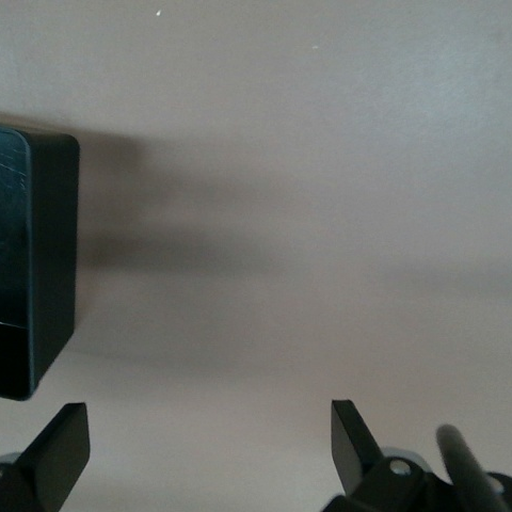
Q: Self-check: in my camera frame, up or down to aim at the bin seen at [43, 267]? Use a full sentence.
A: In this camera frame, the fingers aim at the bin seen at [43, 267] once they move up.
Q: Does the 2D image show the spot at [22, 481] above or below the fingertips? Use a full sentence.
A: In the 2D image, the spot at [22, 481] is below the fingertips.
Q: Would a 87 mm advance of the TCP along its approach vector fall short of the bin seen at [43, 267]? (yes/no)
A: yes
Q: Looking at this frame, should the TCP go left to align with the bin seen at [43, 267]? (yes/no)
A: yes
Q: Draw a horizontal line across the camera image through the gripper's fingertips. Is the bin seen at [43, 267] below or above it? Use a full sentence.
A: In the camera image, the bin seen at [43, 267] is above the gripper's fingertips.
